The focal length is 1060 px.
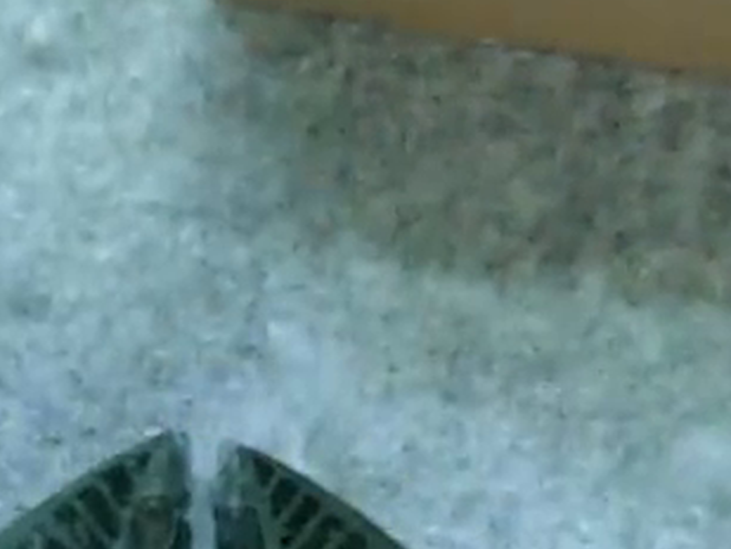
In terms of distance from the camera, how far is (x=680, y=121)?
0.150 meters

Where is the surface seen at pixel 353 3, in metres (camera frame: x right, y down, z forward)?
(-0.002, -0.036, 0.141)

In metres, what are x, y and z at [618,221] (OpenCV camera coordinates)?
(0.034, -0.007, 0.147)

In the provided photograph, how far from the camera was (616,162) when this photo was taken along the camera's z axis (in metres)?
0.148

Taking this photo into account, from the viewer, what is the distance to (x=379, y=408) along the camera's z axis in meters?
0.140

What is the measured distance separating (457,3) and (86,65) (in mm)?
50

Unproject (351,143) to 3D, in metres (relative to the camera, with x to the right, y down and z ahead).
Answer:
(-0.002, -0.018, 0.144)

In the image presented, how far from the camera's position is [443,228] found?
144mm

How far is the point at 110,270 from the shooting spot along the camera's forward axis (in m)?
0.138

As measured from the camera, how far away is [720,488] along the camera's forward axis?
0.143 m

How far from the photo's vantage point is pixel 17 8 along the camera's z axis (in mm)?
142

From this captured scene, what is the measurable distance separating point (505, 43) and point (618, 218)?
28 millimetres

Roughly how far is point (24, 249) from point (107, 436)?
27 millimetres

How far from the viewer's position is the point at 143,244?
0.139 meters

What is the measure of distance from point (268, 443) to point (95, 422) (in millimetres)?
22

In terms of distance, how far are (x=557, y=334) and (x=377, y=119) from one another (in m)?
0.037

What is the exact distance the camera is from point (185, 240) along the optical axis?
14.0cm
